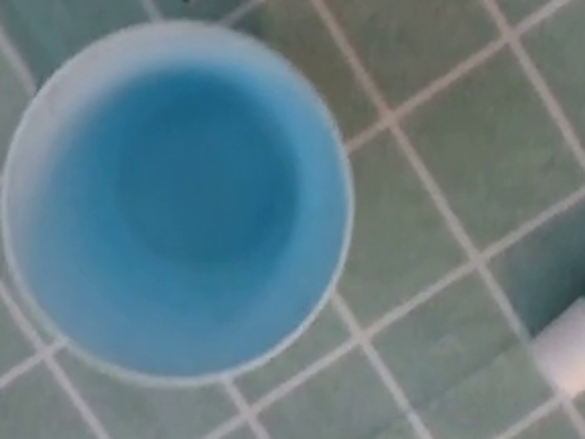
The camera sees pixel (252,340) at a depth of 28.4cm.
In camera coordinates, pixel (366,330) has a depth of 36.4cm.
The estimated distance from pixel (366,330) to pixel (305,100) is 10.7cm.
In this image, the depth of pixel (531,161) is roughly 36.3cm.
